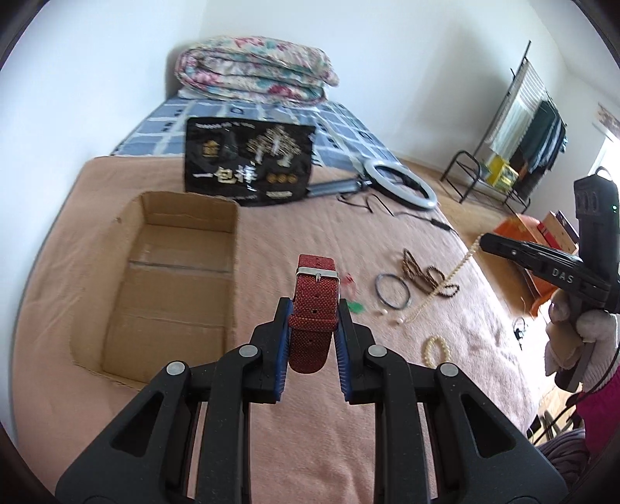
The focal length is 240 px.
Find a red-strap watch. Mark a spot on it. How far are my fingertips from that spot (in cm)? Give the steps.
Where the fingertips would meet: at (310, 306), depth ≈ 13.1 cm
Red-strap watch: at (313, 321), depth ≈ 9.6 cm
Ahead = object depth - fingertip depth = 9.6 - 13.1 = -3.5 cm
Right of the fingertips ≈ 0.1 cm
Down from the fingertips ≈ -0.3 cm
Straight-line distance = √(ahead² + right² + down²) = √((-3.5)² + 0.1² + (-0.3)²) = 3.5 cm
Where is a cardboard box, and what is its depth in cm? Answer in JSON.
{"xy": [155, 303], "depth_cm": 24.4}
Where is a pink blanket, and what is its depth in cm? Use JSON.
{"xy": [313, 445], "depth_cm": 19.1}
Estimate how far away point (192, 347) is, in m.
0.227
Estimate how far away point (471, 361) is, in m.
0.314
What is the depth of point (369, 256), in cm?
42.2
